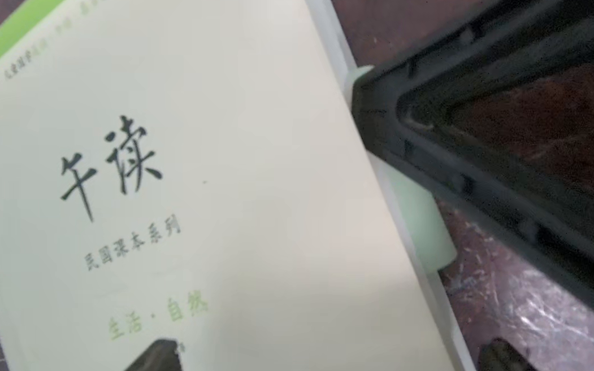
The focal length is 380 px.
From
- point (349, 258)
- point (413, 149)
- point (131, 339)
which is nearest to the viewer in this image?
point (413, 149)

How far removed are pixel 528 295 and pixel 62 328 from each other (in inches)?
6.24

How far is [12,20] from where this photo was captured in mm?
136

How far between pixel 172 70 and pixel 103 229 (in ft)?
0.186

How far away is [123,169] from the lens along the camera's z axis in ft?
0.418

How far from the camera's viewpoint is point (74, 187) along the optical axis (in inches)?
5.39

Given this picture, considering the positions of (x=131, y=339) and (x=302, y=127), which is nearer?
(x=302, y=127)

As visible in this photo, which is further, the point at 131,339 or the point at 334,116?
the point at 131,339

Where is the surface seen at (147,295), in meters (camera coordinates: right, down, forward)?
(-0.048, 0.032, 0.133)

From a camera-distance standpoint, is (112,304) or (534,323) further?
(112,304)

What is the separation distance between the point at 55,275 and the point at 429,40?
14.7 centimetres

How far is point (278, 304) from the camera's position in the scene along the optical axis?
114mm

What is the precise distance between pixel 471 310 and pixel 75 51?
14.8 centimetres

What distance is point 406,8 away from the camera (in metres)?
0.111

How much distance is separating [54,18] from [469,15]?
131 mm

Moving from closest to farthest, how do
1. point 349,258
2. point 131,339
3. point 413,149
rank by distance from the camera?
point 413,149
point 349,258
point 131,339

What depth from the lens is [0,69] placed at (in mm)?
142

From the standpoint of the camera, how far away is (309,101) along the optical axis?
0.100 metres

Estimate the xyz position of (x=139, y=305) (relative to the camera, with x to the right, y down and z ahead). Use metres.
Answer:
(-0.051, 0.036, 0.135)

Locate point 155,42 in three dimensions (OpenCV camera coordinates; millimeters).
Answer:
(-42, -41, 115)

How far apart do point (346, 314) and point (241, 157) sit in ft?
0.164

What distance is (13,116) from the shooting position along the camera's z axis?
143 mm

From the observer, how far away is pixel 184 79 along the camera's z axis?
113 millimetres
